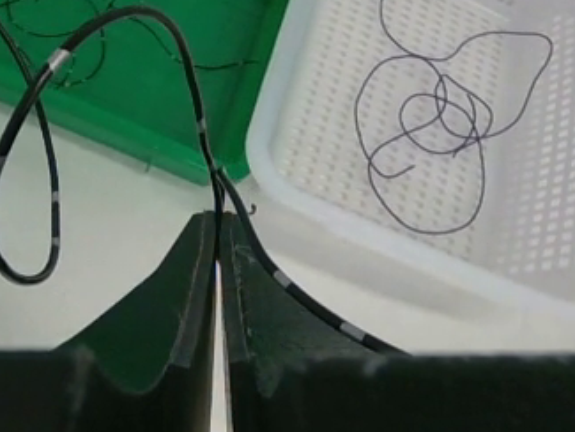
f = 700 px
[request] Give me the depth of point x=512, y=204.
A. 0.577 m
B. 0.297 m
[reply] A. 0.577 m
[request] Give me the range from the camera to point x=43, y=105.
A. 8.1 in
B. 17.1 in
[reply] B. 17.1 in
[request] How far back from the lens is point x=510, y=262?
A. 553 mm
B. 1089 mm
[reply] A. 553 mm
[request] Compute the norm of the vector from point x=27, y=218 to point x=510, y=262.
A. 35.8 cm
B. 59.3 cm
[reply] A. 35.8 cm
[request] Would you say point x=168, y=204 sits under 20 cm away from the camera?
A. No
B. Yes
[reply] A. No
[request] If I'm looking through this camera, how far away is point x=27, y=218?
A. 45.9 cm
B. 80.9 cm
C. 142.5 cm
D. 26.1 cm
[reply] A. 45.9 cm
